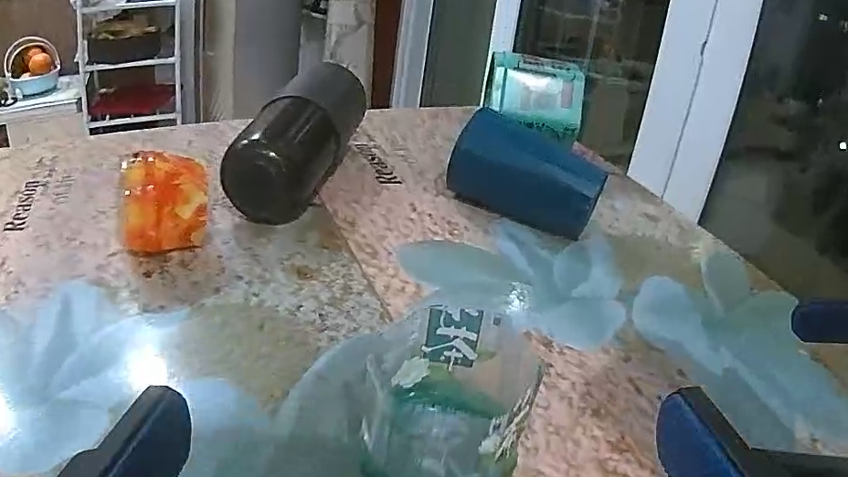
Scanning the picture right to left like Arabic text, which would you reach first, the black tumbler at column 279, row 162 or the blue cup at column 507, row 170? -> the blue cup
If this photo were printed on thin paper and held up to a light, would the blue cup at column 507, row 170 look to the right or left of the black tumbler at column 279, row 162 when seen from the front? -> right
